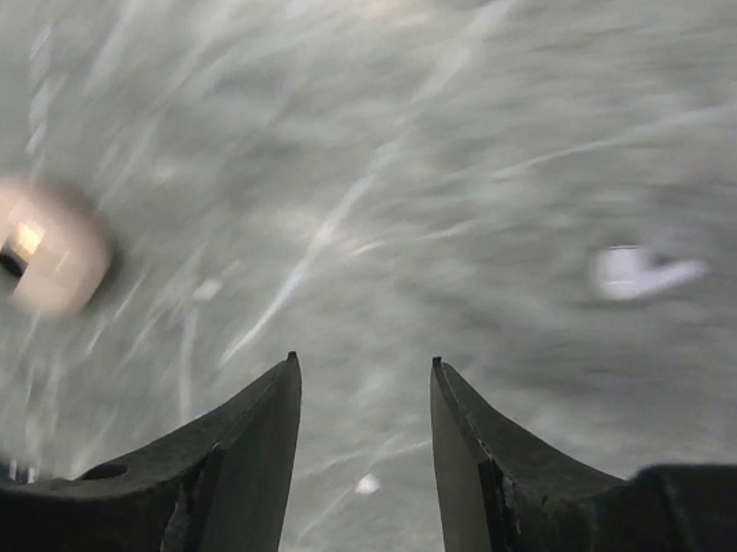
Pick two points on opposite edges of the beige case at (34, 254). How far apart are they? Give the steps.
Real size ≈ 4.6 cm
Endpoints: (13, 298), (63, 197)
Size in pixels = √((63 − 13)² + (298 − 197)²) = 113 px
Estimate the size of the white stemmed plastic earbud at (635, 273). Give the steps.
Real size ≈ 3.5 cm
Endpoints: (593, 273), (704, 273)
Size in pixels = 704 − 593 = 111 px
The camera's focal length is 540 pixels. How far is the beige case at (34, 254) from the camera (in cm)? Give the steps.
Depth = focal length × real size / size in pixels = 540 × 4.6 / 113 = 22.0 cm
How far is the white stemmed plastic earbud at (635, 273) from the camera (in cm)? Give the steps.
Depth = focal length × real size / size in pixels = 540 × 3.5 / 111 = 17.0 cm
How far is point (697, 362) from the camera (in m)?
0.187
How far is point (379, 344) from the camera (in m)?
0.212
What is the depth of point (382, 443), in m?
0.226
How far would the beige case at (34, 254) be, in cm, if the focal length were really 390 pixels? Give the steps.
Depth = focal length × real size / size in pixels = 390 × 4.6 / 113 = 15.9 cm
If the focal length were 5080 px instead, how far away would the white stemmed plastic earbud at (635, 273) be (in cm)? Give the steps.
Depth = focal length × real size / size in pixels = 5080 × 3.5 / 111 = 160.2 cm
